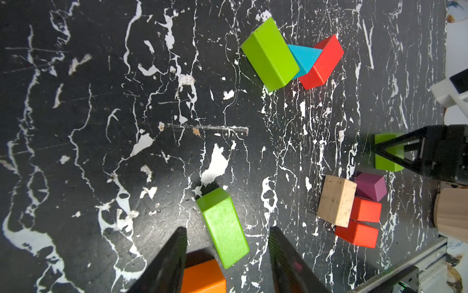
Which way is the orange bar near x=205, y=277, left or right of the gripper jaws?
Left.
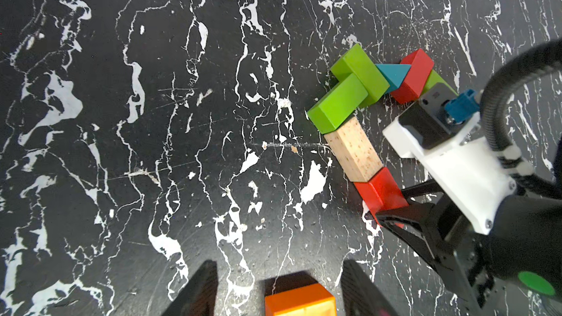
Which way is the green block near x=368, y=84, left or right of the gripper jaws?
Right.
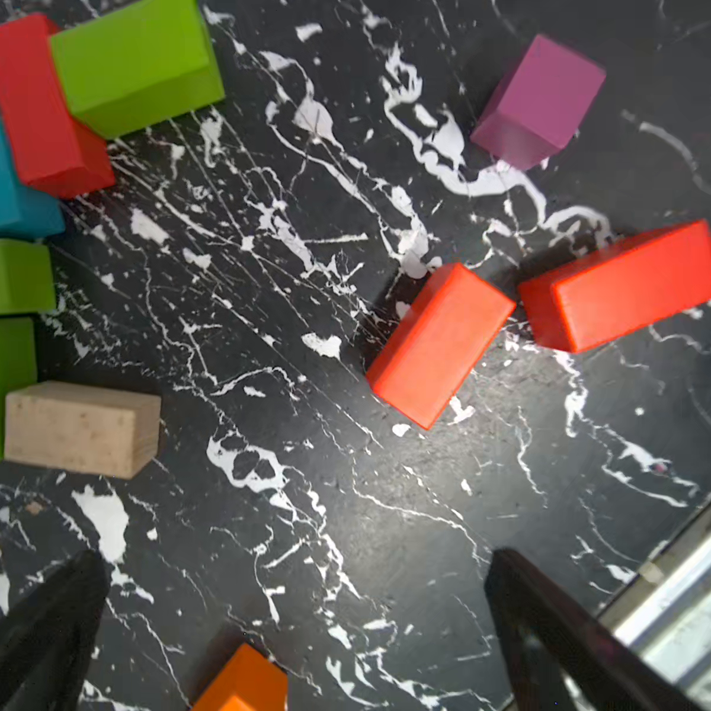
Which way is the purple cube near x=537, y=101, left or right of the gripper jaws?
Right.
